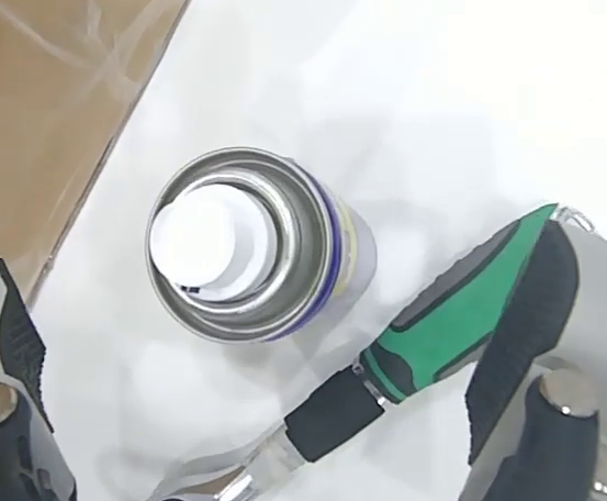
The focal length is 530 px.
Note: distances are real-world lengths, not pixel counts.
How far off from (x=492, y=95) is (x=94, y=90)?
151 millimetres

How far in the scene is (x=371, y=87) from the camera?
0.660ft

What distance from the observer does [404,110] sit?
19.8cm

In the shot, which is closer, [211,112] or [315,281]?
[315,281]

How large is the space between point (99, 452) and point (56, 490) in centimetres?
16.9

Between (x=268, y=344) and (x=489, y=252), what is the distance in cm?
9.1

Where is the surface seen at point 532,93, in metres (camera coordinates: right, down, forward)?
(0.082, -0.053, 0.187)

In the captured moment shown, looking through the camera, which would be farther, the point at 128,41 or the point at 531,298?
the point at 128,41

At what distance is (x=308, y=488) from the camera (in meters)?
0.205

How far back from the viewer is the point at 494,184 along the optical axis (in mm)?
190

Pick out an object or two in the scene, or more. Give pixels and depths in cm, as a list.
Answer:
- spray can (251, 245): 9.6 cm

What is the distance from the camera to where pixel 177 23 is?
0.222 m

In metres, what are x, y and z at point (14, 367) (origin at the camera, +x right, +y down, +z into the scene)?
(-0.051, 0.022, 0.095)

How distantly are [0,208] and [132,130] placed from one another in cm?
6.2

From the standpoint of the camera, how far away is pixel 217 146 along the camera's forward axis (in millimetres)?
216

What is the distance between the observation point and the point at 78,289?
0.759 feet

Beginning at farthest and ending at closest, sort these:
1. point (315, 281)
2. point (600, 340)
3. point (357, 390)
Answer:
point (357, 390), point (315, 281), point (600, 340)

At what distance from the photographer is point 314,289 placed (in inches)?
4.35
